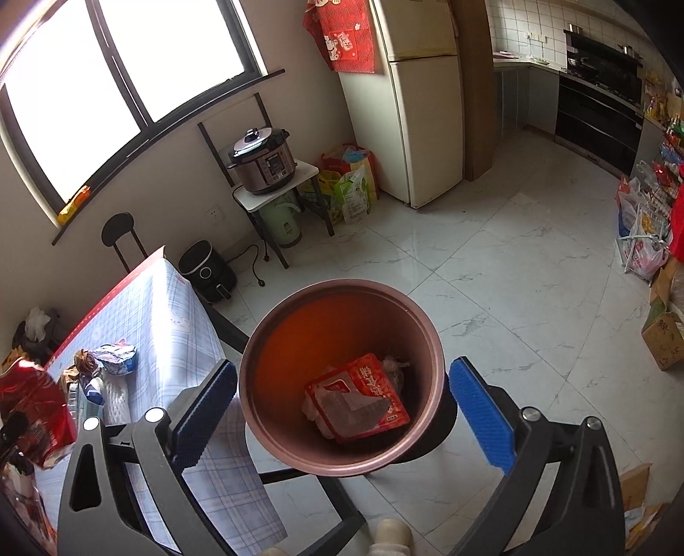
[request] Looking at this photo, is the brown trash bin located at (273, 342) or the point at (472, 337) farther from where the picture was taken?
[reply] It would be the point at (472, 337).
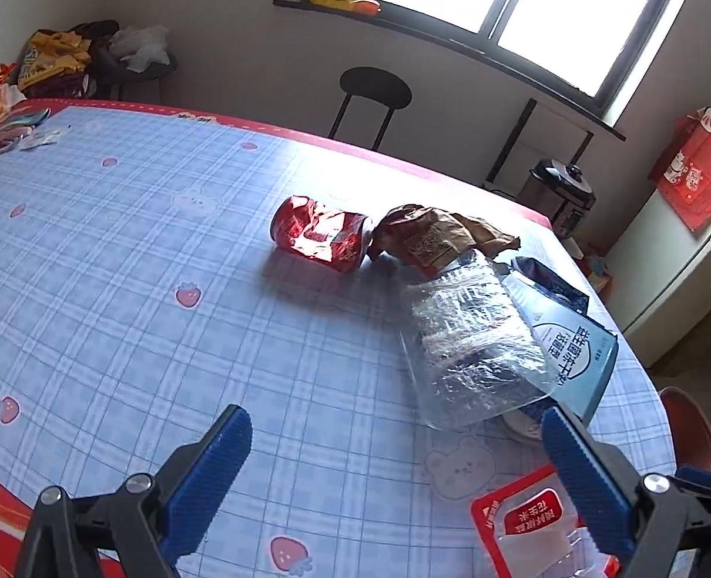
[request] Looking at this photo, is the checked tablecloth located at (103, 296) or the crushed red can located at (319, 232) farther from where the picture was taken?
[reply] It would be the crushed red can.
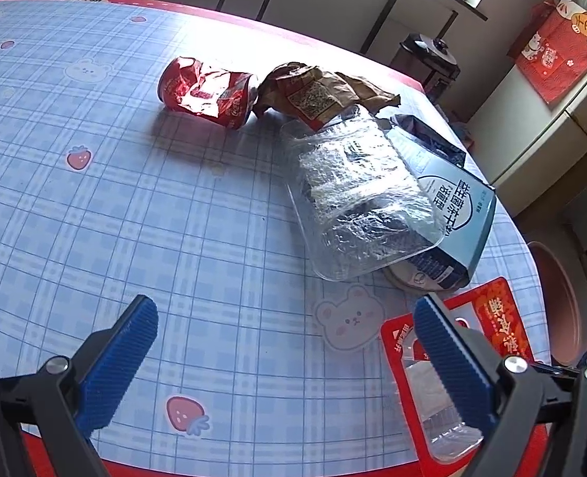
[request] Looking at this photo, is the brown wrapper located at (318, 94) or the point at (311, 435) farther from where the picture was taken?
[reply] It would be the brown wrapper located at (318, 94).
